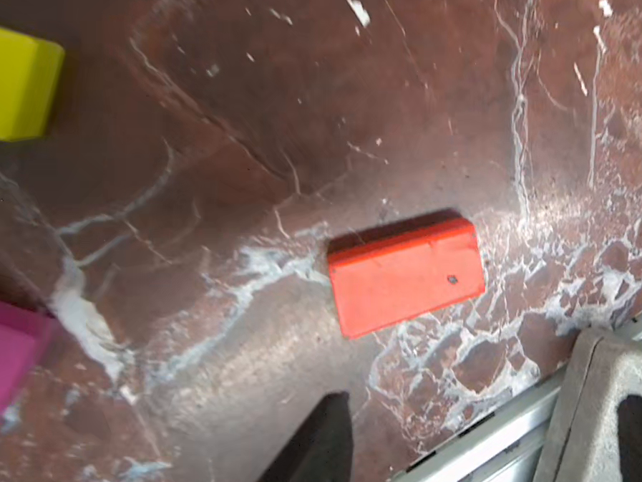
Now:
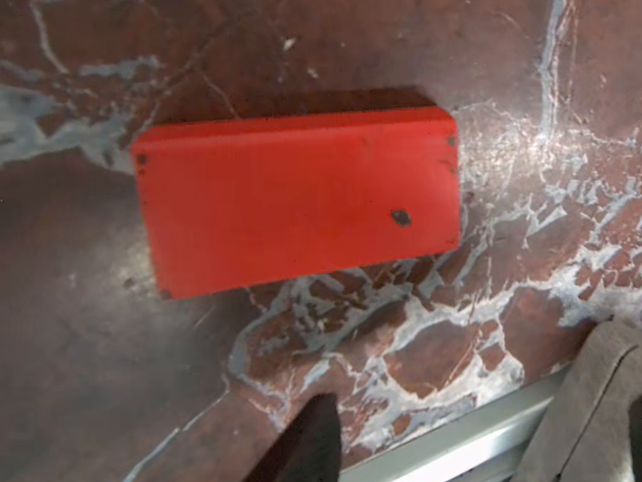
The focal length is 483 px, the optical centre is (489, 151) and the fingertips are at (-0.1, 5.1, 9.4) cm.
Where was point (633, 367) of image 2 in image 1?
[601, 350]
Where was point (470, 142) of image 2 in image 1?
[483, 232]
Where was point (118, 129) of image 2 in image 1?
[311, 260]
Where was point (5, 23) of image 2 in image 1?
[264, 220]
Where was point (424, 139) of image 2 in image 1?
[459, 236]
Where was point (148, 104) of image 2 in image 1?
[323, 245]
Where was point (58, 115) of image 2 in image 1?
[285, 258]
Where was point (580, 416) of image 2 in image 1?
[577, 389]
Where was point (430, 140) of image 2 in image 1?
[462, 236]
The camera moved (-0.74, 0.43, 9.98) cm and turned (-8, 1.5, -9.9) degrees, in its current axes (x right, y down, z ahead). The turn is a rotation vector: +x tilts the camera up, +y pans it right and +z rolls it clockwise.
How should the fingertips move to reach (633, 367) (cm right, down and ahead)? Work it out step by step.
In image 1: (601, 350)
Lens distortion: small
Without the rotation = (601, 350) rotated by (8, -1.5, 9.9) degrees = (555, 289)
Shift in x = 555 − 633 = -78 px
Pixels from centre = 555 − 489 = 66 px
Depth = (focal length × move right − pixels from centre × move ahead) ÷ shift = (483 × (-0.74) − 66 × 9.98) ÷ (-78) = (-357.42 − 658.68) ÷ (-78) = -1016.1 ÷ (-78) = 13.0 cm
Right of the camera ≈ 3.9 cm
Down from the camera ≈ 5.5 cm
From the fingertips = (right, down, depth) − fingertips = (3.9, 5.5, 13.0) − (-0.1, 5.1, 9.4) = (4.0, 0.4, 3.6) cm
Would closing now pinch that exact spot? no
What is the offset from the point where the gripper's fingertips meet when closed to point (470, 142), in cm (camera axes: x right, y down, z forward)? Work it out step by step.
In image 1: (483, 232)
Lens distortion: small, but non-square pixels can throw off triangulation
Depth by eye ≈ 12.4 cm
Right of the camera = (x − centre x) × depth ÷ focal length = (470 − 489) × 12.4 ÷ 483 = -0.5 cm
Down from the camera = (y − centre y) × depth ÷ focal length = (142 − 151) × 12.4 ÷ 483 = -0.2 cm
From the fingertips = (right, down, depth) − fingertips = (-0.5, -0.2, 12.4) − (-0.1, 5.1, 9.4) = (-0.4, -5.3, 3.0) cm
Would closing now pinch that exact spot? no
